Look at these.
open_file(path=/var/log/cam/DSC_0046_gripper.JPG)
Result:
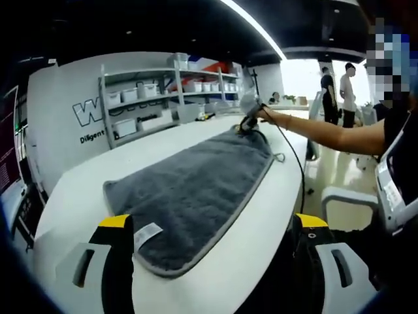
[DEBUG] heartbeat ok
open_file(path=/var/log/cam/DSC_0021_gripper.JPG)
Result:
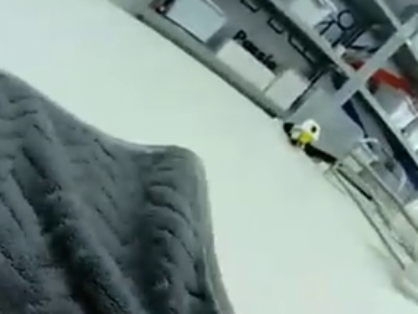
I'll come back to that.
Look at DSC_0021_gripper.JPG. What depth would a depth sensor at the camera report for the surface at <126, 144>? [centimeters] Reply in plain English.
The z-distance from the camera to the surface at <126, 144> is 21.3 centimeters.

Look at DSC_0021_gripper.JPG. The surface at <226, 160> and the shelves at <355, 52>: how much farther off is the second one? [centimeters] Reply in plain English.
How much farther the shelves at <355, 52> is than the surface at <226, 160> from the camera: 214.6 centimeters.

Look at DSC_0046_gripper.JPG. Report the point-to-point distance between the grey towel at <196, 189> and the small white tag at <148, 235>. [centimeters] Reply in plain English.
The small white tag at <148, 235> lies at a distance from the grey towel at <196, 189> of about 13.2 centimeters.

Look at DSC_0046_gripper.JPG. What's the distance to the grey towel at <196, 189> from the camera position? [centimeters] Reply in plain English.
From the lens, the grey towel at <196, 189> is about 26.9 centimeters away.

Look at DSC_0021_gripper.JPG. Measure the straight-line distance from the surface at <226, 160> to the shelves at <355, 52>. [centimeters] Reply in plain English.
The distance from the surface at <226, 160> to the shelves at <355, 52> is 269.9 centimeters.

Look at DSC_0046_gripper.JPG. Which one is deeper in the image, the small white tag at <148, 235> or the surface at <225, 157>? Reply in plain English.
Between the surface at <225, 157> and the small white tag at <148, 235>, the greater distance from the camera belongs to the surface at <225, 157>.

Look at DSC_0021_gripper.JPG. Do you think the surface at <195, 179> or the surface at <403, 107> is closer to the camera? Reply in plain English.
Checking the surface at <195, 179> against the surface at <403, 107>, the one with less depth is the surface at <195, 179>.

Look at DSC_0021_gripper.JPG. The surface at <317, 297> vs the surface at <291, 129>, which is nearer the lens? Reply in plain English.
The surface at <317, 297> and the surface at <291, 129> differ in depth, and the closer of them is the surface at <317, 297>.

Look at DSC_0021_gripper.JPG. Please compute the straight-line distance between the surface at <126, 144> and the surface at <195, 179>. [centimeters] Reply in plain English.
The distance from the surface at <126, 144> to the surface at <195, 179> is 6.3 centimeters.

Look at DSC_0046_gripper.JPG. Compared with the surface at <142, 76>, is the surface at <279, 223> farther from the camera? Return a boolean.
false

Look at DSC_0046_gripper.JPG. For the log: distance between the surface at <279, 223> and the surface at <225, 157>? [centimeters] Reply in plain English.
The surface at <225, 157> lies at a distance from the surface at <279, 223> of about 26.6 centimeters.

